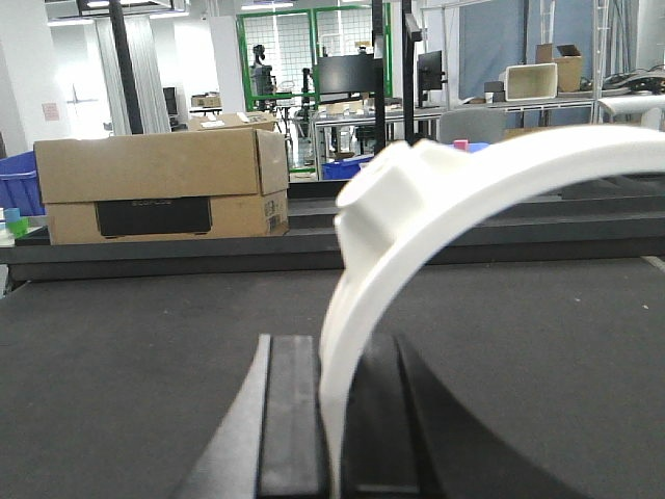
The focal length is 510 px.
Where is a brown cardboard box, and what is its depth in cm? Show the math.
Location: (215, 184)
Endpoints: (41, 194), (287, 180)
Span in the image = √((287 - 41)² + (194 - 180)²) = 246 px
True span ≈ 50.6 cm
Depth = focal length × true span / span in the image = 510 × 50.6 / 246 = 104.9 cm
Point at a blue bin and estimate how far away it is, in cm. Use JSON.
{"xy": [19, 189], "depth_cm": 164.1}
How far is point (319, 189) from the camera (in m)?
1.816
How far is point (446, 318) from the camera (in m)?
0.799
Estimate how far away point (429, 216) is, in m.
0.080
